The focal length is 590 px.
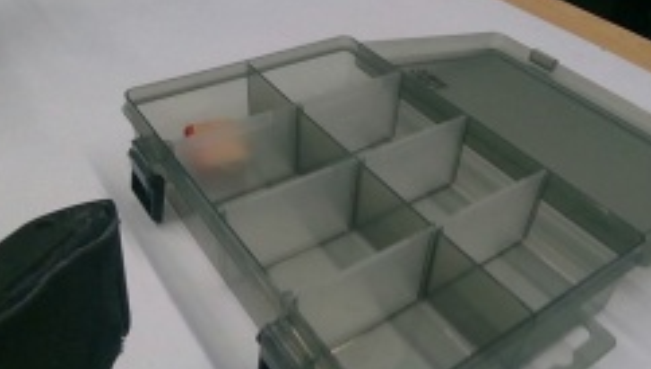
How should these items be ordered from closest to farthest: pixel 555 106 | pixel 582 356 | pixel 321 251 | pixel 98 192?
1. pixel 582 356
2. pixel 321 251
3. pixel 98 192
4. pixel 555 106

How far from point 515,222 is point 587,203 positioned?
32 mm

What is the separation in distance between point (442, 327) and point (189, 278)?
104mm

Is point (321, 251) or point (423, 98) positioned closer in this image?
point (321, 251)

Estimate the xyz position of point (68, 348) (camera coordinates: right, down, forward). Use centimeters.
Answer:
(-3.1, 2.0, 7.3)

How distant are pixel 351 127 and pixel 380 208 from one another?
2.90 inches

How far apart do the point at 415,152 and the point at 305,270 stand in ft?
0.237

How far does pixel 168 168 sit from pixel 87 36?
215 mm

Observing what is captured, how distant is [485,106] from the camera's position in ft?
1.105

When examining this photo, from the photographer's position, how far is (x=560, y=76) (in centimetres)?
37.2

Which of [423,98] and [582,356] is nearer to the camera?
[582,356]

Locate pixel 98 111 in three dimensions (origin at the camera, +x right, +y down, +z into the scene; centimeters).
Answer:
(-12.8, -4.1, 33.7)

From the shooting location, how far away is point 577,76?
366 millimetres

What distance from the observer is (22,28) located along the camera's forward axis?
412 mm

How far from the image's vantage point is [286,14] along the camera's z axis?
45.0 centimetres

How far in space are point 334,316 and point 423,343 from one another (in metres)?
0.040

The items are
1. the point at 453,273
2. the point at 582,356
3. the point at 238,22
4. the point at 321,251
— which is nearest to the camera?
the point at 582,356

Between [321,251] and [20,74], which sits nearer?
[321,251]

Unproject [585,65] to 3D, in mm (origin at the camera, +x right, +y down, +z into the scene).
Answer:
(183, -83, 399)

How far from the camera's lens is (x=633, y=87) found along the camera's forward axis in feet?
1.248

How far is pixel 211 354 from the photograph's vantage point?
8.53 inches

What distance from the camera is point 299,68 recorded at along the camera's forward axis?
320mm

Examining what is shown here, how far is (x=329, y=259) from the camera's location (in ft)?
0.827
